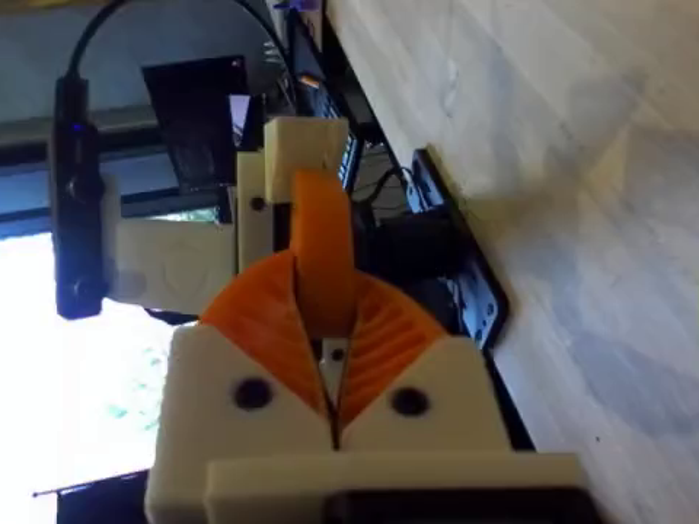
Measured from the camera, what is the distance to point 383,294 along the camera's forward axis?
0.580 ft

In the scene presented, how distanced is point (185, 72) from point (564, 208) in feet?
5.438

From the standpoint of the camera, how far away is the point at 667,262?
25.5 cm

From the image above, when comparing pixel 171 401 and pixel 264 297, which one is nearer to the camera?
pixel 171 401

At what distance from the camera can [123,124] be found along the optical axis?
2834 millimetres

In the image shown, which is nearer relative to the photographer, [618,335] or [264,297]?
[264,297]

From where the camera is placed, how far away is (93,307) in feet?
1.089

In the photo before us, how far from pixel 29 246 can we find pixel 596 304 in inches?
124.75

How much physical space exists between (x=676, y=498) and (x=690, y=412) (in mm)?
53

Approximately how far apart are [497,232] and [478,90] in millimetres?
109

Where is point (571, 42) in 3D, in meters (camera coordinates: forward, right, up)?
(0.292, 0.120, 0.119)

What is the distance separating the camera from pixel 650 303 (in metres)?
0.272

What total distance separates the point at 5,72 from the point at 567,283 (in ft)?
9.820

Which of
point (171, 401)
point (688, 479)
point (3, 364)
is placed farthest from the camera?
point (3, 364)

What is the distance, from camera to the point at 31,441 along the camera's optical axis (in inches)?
95.38

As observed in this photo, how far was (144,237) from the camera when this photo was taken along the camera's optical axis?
0.333 metres

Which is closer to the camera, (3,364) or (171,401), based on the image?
(171,401)

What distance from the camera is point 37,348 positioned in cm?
261.7

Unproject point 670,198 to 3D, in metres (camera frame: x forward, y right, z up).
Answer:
(0.247, 0.145, 0.029)

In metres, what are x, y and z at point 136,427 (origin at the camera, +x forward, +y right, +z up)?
(2.517, -1.023, -0.793)

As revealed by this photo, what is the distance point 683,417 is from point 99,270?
13.09 inches

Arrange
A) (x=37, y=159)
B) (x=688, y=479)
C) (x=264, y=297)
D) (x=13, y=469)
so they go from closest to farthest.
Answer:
(x=264, y=297) < (x=688, y=479) < (x=13, y=469) < (x=37, y=159)

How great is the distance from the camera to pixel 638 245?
0.893ft
